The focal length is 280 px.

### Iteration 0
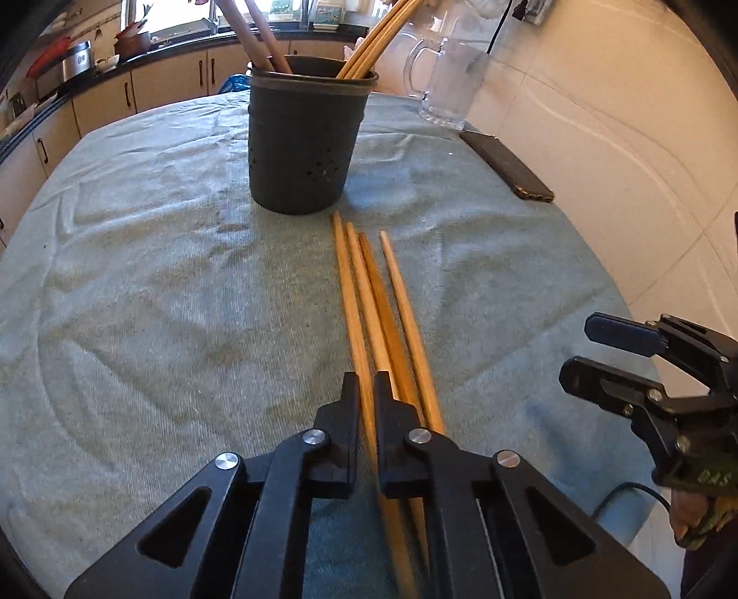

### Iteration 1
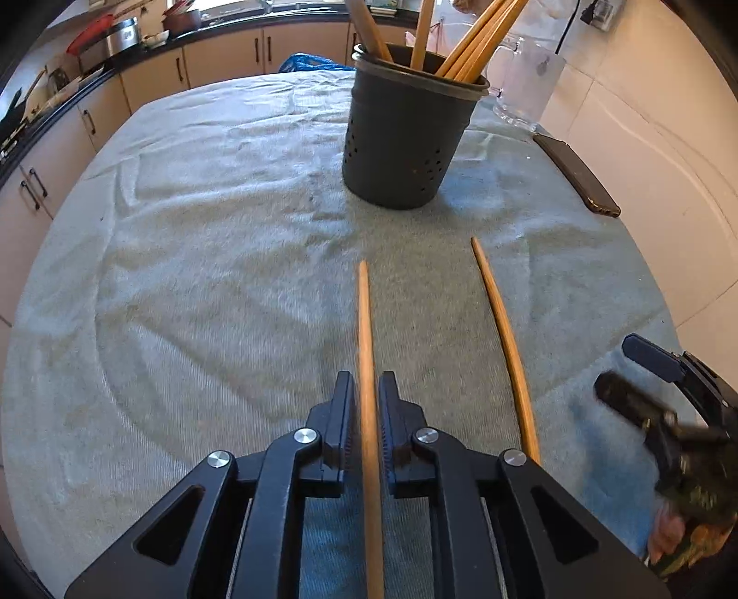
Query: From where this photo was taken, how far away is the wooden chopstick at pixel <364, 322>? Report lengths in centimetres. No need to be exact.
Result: about 14 cm
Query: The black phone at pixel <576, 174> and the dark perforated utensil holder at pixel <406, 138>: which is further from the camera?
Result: the black phone
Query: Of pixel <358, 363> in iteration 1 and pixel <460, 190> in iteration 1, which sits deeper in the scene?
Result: pixel <460, 190> in iteration 1
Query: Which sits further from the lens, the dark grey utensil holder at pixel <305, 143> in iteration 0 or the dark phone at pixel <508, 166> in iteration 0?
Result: the dark phone
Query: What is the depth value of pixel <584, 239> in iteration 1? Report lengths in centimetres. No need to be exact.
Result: about 22 cm
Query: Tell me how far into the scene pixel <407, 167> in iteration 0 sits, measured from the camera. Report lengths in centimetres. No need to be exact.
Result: about 26 cm
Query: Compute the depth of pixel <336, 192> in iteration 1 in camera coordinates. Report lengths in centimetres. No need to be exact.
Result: about 19 cm
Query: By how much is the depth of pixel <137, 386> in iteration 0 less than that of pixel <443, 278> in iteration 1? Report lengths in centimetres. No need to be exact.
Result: 6 cm
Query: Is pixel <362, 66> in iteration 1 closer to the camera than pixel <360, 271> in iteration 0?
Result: yes
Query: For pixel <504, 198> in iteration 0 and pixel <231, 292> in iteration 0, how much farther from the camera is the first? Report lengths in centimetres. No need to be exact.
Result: about 13 cm
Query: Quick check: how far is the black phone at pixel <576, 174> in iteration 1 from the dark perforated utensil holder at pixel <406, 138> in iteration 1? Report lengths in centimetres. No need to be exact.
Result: about 30 cm
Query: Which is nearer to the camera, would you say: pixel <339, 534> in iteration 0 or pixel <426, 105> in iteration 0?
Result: pixel <339, 534> in iteration 0
